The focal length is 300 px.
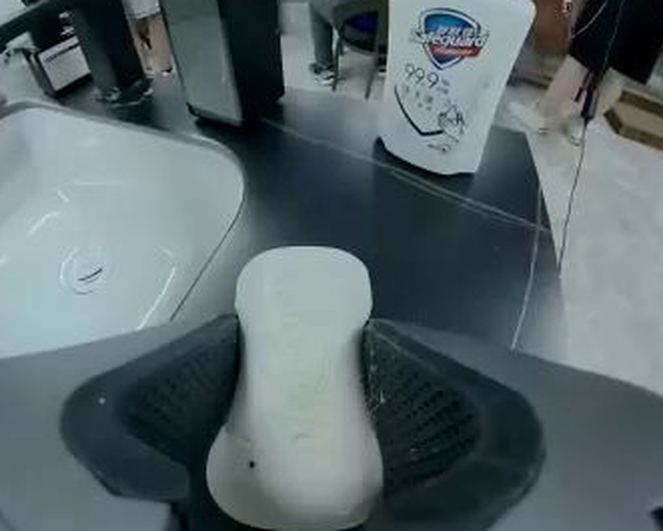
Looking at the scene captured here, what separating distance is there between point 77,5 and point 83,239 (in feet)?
0.681

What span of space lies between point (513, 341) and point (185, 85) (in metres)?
0.265

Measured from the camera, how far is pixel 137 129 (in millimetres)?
216

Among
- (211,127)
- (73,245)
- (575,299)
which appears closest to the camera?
(73,245)

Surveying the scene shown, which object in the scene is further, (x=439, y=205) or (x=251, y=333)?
(x=439, y=205)

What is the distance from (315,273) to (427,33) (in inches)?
5.12

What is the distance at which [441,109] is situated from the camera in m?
0.150

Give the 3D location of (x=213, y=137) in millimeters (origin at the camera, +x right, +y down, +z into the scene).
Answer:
(-91, -95, 206)

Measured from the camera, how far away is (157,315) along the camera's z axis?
0.145 metres

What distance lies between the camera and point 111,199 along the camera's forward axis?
18.4cm

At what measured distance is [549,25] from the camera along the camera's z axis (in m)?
1.288

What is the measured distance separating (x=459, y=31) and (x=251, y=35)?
131 millimetres

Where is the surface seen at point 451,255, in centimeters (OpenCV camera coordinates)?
(6.4, -0.3, 16.2)

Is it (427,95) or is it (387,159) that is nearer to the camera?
(427,95)

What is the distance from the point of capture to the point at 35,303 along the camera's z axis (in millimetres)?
142

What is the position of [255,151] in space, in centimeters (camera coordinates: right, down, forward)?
(-5.4, -7.9, 19.9)

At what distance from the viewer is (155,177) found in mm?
194

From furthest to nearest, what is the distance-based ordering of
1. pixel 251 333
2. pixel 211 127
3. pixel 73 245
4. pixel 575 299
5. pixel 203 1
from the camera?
pixel 575 299, pixel 211 127, pixel 73 245, pixel 203 1, pixel 251 333

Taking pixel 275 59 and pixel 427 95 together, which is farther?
pixel 275 59

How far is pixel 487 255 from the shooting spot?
0.161 metres

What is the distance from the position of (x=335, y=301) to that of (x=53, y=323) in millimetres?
161

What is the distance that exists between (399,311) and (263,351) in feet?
0.238

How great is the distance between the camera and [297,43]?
197.8 centimetres
